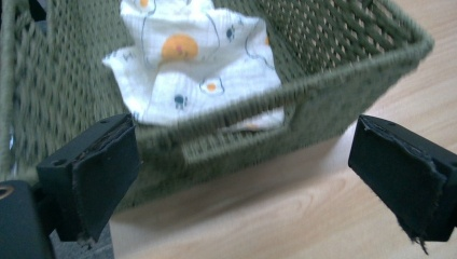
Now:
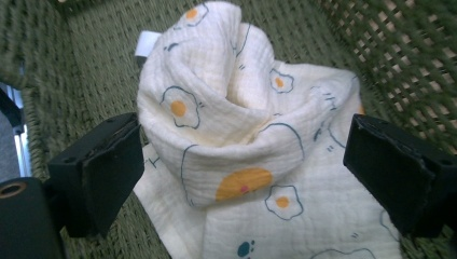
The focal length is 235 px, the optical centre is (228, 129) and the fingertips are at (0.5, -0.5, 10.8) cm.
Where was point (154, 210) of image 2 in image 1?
[122, 83]
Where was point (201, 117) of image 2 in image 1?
[156, 3]
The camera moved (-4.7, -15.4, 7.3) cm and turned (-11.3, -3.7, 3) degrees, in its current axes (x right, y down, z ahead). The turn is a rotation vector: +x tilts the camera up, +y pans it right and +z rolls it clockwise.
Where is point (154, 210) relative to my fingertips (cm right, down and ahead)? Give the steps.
Same point in image 1: (122, 83)
Lens distortion: small
With the camera's turn undone = (122, 83) rotated by (11.3, 3.7, -3) degrees = (131, 40)
Disparity in y = 40 - 210 = -170 px
Pixels from centre = 40 - 129 = -89 px
Depth = (focal length * move down - pixels from centre * move ahead) / disparity = (235 * (-15.4) - (-89) * 7.3) / (-170) = (-3619 - (-649.7)) / (-170) = -2969.3 / (-170) = 17.5 cm
Right of the camera = (x - centre x) * depth / focal length = (154 - 228) * 17.5 / 235 = -5.5 cm
Down from the camera = (y - centre y) * depth / focal length = (210 - 129) * 17.5 / 235 = 6.0 cm
From the fingertips = (right, down, depth) - fingertips = (-5.5, 6.0, 17.5) - (0.5, -0.5, 10.8) = (-6.0, 6.5, 6.7) cm
Is that point where the fingertips would close? no
